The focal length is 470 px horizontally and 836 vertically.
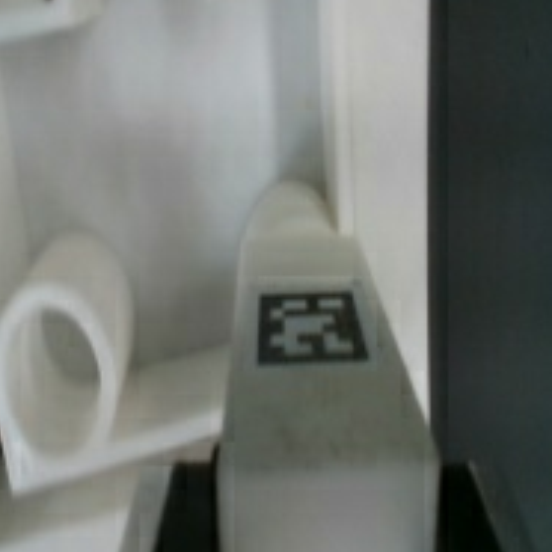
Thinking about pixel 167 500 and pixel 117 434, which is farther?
pixel 117 434

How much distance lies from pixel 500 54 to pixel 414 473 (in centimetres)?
11.5

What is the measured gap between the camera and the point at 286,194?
0.146m

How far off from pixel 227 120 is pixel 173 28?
22 millimetres

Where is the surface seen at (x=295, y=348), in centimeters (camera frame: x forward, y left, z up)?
(8.4, -0.3, -0.7)

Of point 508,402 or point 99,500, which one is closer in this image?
point 99,500

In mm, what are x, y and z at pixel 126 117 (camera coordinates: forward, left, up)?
(148, 47, 28)

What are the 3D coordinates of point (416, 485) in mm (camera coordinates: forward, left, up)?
(68, -20, -17)

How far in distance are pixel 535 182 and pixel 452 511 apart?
4.41 inches

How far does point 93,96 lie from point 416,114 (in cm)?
9.7

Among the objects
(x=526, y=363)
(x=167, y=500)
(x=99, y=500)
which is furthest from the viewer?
(x=526, y=363)

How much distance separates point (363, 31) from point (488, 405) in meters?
0.104

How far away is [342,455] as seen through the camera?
68 millimetres

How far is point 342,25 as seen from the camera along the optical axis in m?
0.119

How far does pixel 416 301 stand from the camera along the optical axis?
0.134 m

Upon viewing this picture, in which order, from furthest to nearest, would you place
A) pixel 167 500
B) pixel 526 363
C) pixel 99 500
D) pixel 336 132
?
pixel 526 363
pixel 99 500
pixel 336 132
pixel 167 500

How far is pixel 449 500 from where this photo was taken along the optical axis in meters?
0.077

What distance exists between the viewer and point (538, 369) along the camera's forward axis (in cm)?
17.6

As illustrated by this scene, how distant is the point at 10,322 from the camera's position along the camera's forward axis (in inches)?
5.20

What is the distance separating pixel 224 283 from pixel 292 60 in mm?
48

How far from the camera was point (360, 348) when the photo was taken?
8.4cm

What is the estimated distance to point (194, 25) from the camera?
0.470 ft
